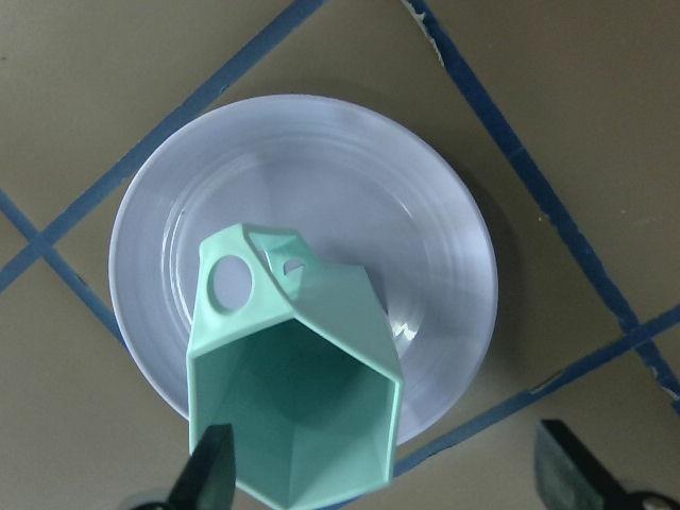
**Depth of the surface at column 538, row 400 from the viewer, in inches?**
About 11.0 inches

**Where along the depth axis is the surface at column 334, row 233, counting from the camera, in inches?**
About 10.3 inches

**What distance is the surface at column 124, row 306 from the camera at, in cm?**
About 26.7 centimetres

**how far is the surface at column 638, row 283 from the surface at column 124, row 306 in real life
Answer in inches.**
About 10.7 inches

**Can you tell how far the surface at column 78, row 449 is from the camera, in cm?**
About 32.6 centimetres

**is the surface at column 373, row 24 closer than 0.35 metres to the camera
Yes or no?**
Yes

